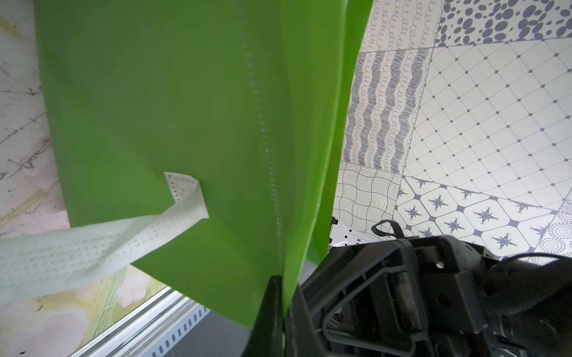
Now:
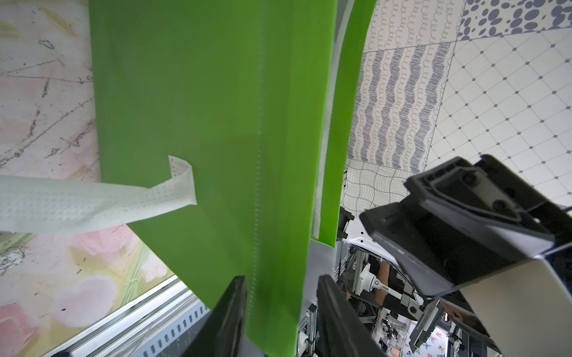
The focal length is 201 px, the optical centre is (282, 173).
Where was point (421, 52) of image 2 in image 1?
[401, 57]
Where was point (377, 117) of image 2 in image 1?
[359, 119]
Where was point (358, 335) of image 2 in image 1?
on the gripper
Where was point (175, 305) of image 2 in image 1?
[156, 327]
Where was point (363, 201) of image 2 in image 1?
[346, 200]
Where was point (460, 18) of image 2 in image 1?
[437, 25]
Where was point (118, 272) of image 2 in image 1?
[88, 302]
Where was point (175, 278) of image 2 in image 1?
[156, 298]
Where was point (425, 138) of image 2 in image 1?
[405, 140]
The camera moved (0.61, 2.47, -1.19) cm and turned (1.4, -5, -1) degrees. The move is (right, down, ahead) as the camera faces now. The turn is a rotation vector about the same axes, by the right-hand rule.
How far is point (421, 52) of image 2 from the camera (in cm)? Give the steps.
In image 1: (401, 57)
Lens distortion: small, but non-square pixels can throw off triangulation
Estimated depth: about 57.9 cm
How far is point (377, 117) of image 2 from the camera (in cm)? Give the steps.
In image 1: (359, 119)
Lens distortion: small
Corrected for the turn = (359, 119) rotated by (-1.4, 5, 1) degrees = (380, 124)
Disparity in y = 124 - 117 = 7 px, too small to triangulate
Estimated depth: about 70.3 cm
